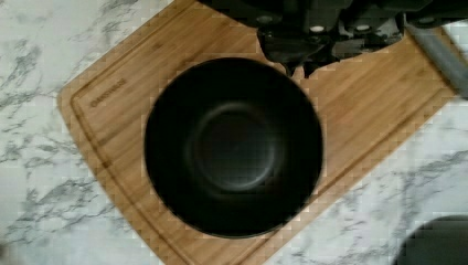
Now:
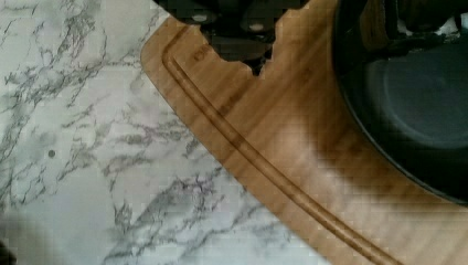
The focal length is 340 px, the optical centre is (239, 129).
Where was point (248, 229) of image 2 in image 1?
[108, 218]
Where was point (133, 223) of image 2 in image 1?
[37, 201]
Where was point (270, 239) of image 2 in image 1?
[120, 226]
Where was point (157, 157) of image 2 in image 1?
[59, 162]
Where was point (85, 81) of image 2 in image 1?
[22, 103]
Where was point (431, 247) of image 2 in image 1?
[204, 245]
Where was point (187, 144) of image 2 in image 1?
[80, 157]
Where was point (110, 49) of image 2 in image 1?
[43, 84]
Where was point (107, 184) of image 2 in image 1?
[25, 174]
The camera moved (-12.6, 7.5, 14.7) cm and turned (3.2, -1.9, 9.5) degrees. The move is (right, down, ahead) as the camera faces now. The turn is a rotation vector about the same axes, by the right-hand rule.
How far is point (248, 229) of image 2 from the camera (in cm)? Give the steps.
In image 1: (108, 218)
Lens distortion: small
Corrected for the turn = (108, 218) rotated by (-3.2, 1.9, -9.5) degrees = (137, 257)
Shift in x = 137 - 248 = -111 px
Pixels from centre = 137 - 239 = -102 px
Depth = (focal length * move right - pixels from centre * move ahead) / shift = (340 * (-12.6) - (-102) * 14.7) / (-111) = (-4284 - (-1499.4)) / (-111) = -2784.6 / (-111) = 25.1 cm
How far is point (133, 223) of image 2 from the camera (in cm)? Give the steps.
In image 1: (37, 201)
Lens distortion: small
Corrected for the turn = (37, 201) rotated by (-3.2, 1.9, -9.5) degrees = (65, 251)
Shift in x = 65 - 133 = -68 px
Pixels from centre = 65 - 239 = -174 px
Depth = (focal length * move right - pixels from centre * move ahead) / shift = (340 * (-12.6) - (-174) * 14.7) / (-68) = (-4284 - (-2557.8)) / (-68) = -1726.2 / (-68) = 25.4 cm
